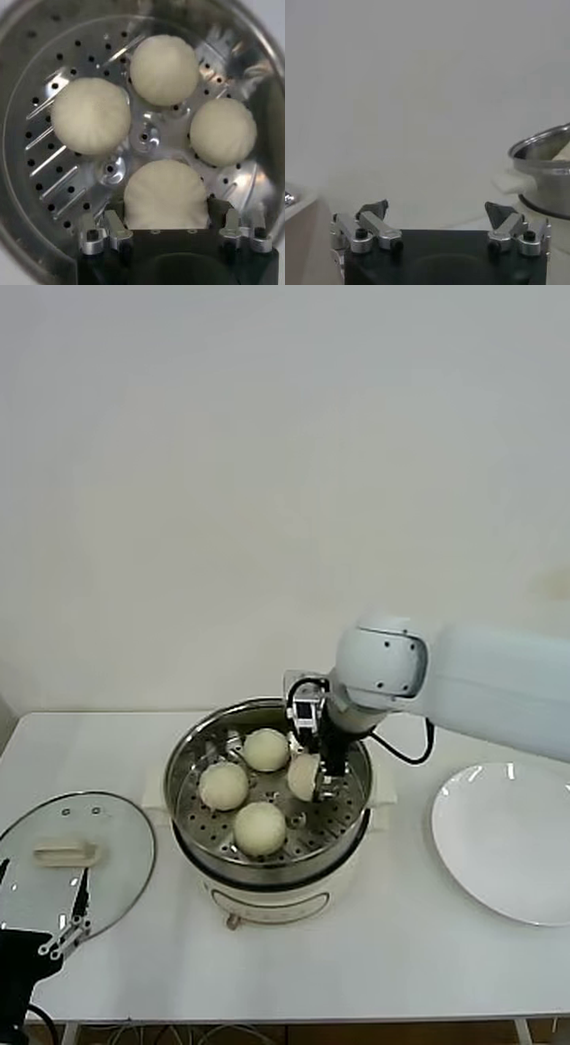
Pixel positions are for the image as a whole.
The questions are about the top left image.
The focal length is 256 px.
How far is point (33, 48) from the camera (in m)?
0.249
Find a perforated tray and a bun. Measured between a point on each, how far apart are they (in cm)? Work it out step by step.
Perforated tray: at (54, 174), depth ≈ 25.3 cm
Bun: at (163, 194), depth ≈ 23.4 cm
Offset across the image ≈ 10.9 cm
Depth offset = 25.3 − 23.4 = 1.9 cm
Distance = √(offset across the image² + depth offset²) = √(10.9² + 1.9²) = 11.1 cm
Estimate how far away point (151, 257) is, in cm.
13.5
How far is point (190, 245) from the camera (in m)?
0.146
